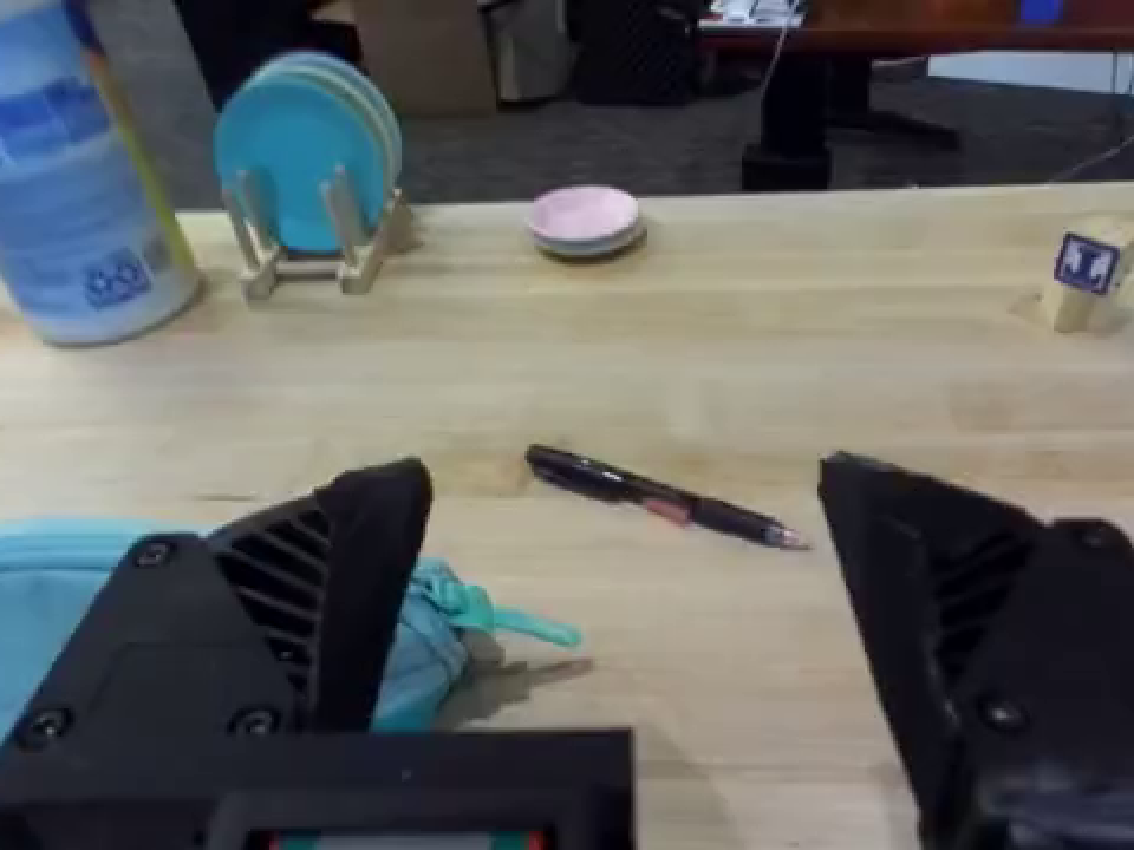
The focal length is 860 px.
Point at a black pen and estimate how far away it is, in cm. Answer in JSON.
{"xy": [587, 475], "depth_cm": 41.4}
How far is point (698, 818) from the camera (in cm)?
29.5
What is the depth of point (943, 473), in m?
0.410
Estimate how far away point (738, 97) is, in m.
3.116
